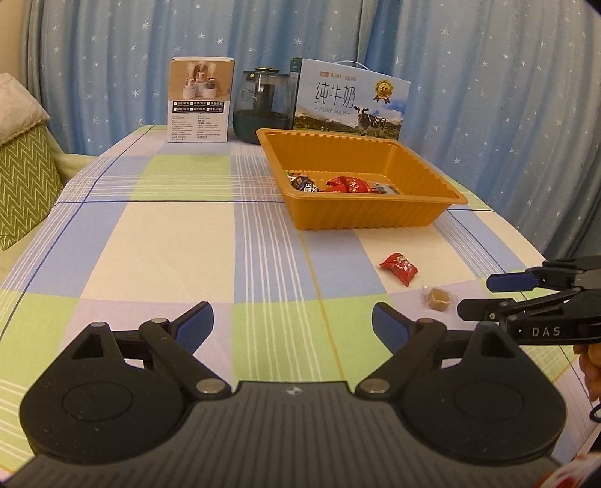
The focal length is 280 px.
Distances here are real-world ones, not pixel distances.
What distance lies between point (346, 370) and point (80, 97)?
1.315 m

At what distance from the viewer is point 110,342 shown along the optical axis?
0.072 m

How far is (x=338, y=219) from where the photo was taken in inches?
12.97

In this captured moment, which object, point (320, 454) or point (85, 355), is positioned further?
point (85, 355)

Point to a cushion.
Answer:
(22,180)

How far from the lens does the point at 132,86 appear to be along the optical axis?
795 mm

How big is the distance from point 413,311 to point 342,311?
0.074m

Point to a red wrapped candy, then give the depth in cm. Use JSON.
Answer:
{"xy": [399, 268], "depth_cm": 28.4}

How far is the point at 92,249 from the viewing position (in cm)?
24.9

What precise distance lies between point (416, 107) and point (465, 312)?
0.789 m

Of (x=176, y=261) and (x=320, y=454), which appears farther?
(x=176, y=261)

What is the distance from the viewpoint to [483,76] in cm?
65.1

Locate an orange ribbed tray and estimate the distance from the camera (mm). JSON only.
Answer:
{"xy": [375, 216], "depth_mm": 339}

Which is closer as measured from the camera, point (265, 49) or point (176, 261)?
point (176, 261)

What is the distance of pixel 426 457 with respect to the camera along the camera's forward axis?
36 millimetres

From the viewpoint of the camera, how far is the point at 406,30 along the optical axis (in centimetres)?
60.3

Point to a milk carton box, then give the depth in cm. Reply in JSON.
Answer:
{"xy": [349, 101], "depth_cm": 57.2}

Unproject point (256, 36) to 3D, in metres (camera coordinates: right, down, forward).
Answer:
(-0.113, -0.622, 0.696)

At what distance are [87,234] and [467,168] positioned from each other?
3.508ft

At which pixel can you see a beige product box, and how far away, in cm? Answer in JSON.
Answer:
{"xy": [198, 100], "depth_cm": 50.7}

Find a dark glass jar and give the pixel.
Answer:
[262,105]

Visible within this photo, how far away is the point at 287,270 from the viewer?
27.6cm

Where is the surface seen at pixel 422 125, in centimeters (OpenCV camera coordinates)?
(42.5, -36.8, 79.6)
